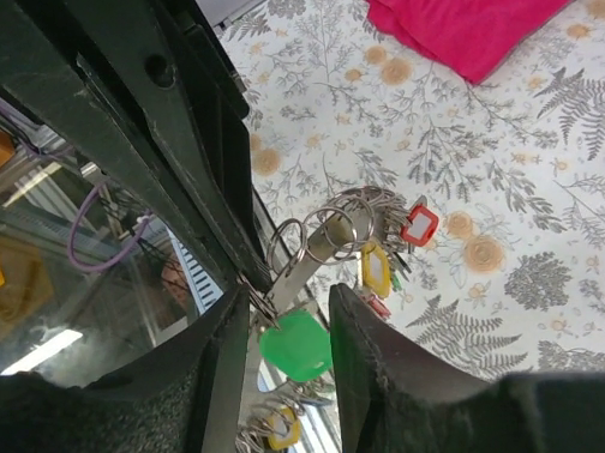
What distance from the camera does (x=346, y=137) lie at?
59.7cm

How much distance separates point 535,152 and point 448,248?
0.143 meters

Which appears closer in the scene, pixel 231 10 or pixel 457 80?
pixel 457 80

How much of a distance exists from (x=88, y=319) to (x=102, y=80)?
1.864 ft

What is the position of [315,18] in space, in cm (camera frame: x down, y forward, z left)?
(-29.9, 67.8, -1.8)

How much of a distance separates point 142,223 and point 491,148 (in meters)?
0.455

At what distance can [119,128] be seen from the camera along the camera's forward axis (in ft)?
0.470

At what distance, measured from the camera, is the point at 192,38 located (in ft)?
0.554

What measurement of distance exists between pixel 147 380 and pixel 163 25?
0.118m

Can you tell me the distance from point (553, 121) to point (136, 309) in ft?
1.810

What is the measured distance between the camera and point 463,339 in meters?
0.477

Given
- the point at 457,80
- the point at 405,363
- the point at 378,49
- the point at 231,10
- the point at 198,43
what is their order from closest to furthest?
the point at 405,363
the point at 198,43
the point at 457,80
the point at 378,49
the point at 231,10

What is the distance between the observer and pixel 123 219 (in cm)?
66.5

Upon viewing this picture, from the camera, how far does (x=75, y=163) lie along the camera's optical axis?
0.735 metres

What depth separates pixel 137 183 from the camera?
0.149 meters

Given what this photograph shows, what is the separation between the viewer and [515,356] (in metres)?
0.458

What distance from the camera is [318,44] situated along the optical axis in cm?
66.0

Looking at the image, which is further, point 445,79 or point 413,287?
point 445,79

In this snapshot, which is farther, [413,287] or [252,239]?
[413,287]

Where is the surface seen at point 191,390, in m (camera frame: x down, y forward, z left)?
(0.024, 0.067, 0.016)

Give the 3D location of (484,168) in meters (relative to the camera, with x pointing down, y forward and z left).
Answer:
(-0.065, 0.529, -0.203)

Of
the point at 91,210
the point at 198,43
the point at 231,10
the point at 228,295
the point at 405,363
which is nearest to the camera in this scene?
the point at 405,363

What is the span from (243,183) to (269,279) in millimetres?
44
